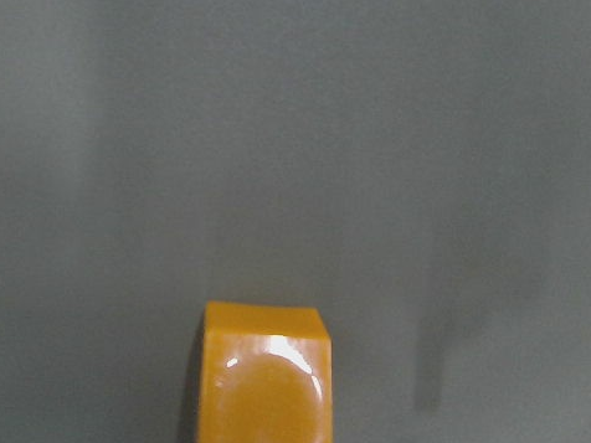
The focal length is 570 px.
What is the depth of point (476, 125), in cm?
15.6
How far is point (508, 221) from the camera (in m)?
0.16
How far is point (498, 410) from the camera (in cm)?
16.8
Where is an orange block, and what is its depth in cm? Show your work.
Pixel: (266, 365)
Opposite edges: (201, 378), (330, 378)
Apparent size = 330 - 201 = 129 px
Actual size ≈ 3.1 cm
Depth = focal length * actual size / apparent size = 570 * 3.1 / 129 = 13.7 cm
